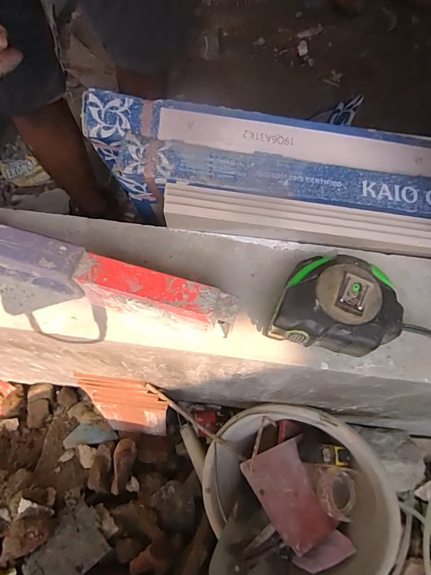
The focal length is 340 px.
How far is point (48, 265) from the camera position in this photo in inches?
9.71

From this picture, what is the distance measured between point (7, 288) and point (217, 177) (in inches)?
8.31

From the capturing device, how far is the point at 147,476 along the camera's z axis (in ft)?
2.158

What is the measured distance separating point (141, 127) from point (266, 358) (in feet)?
0.753

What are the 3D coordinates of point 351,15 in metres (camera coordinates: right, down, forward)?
(0.534, -1.072, 1.321)

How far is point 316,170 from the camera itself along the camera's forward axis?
0.301 m

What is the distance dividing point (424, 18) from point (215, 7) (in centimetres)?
85.7

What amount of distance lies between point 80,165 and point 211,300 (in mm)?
568

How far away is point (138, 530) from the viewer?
0.598 m

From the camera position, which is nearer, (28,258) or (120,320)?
(28,258)

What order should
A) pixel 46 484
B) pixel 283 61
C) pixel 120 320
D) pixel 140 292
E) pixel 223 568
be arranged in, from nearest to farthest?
pixel 140 292
pixel 120 320
pixel 223 568
pixel 46 484
pixel 283 61

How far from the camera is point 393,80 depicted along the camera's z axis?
1247 millimetres

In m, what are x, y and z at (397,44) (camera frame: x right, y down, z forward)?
(0.698, -0.928, 1.284)

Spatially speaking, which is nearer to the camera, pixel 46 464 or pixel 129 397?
pixel 129 397

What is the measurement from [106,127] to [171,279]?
15.4 cm

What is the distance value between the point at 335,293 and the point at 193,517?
0.555 metres

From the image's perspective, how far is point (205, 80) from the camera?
1.235 metres

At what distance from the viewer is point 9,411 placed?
0.769 metres

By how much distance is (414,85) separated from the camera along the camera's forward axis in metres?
1.235

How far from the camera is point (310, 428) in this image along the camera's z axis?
660 mm

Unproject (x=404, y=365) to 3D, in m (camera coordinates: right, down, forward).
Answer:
(0.159, 0.065, 0.282)

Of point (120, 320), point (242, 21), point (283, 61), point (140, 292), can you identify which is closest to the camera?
point (140, 292)

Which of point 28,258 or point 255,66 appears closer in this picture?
point 28,258
